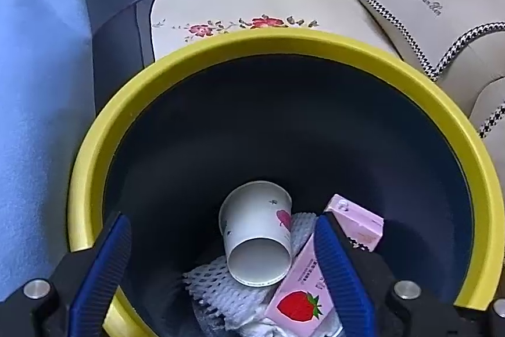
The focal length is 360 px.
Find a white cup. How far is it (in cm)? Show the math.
Location: (255, 209)
Endpoints: (255, 181), (255, 286)
Size in pixels = 286 - 181 = 105 px
True size ≈ 9.2 cm
Distance from the camera = focal length * true size / size in pixels = 360 * 9.2 / 105 = 31.5 cm
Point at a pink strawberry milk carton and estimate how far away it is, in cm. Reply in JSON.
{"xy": [300, 304], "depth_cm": 27.7}
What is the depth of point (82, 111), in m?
0.189
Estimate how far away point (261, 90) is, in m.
0.255
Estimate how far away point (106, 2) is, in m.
0.346
